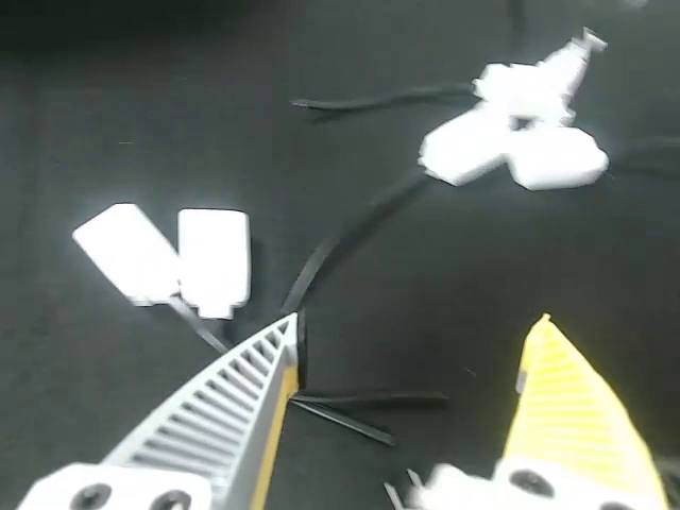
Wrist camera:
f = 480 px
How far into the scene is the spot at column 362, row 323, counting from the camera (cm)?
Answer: 25.7 cm
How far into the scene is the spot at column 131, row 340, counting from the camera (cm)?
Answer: 23.9 cm
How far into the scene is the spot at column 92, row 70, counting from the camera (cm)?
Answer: 31.0 cm
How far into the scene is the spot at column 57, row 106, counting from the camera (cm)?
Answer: 29.5 cm
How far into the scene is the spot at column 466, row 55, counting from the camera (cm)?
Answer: 36.0 cm
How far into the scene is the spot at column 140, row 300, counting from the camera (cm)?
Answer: 23.5 cm
